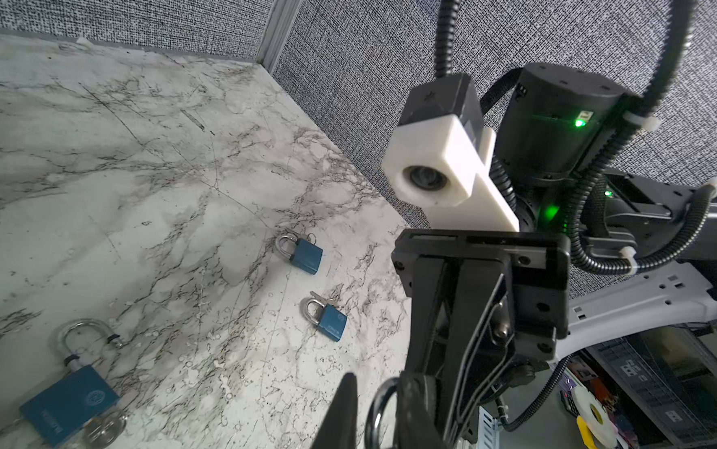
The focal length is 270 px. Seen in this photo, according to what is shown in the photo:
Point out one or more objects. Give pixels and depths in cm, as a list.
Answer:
- blue padlock [68,403]: 20.6 cm

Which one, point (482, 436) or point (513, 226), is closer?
point (513, 226)

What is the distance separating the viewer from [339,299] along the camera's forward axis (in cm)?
41.1

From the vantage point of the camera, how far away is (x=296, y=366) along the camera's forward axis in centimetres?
31.7

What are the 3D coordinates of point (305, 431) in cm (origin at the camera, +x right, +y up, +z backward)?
(-5.4, -20.2, -28.3)

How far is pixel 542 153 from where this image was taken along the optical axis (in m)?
0.169

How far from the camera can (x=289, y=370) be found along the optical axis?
309 millimetres

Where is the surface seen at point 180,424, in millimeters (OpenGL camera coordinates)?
(-150, -158, -237)

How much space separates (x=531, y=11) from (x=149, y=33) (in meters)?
0.689

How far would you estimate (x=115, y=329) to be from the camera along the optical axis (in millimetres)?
252

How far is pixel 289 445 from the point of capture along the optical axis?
268 millimetres

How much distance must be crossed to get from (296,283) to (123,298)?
17.6 centimetres

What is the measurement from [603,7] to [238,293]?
717 mm

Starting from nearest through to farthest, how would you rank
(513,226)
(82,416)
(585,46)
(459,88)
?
(459,88) < (513,226) < (82,416) < (585,46)

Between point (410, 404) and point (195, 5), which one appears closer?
point (410, 404)

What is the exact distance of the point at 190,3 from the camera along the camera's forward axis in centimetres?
53.2

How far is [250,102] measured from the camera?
22.68 inches

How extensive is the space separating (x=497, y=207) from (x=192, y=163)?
1.350ft
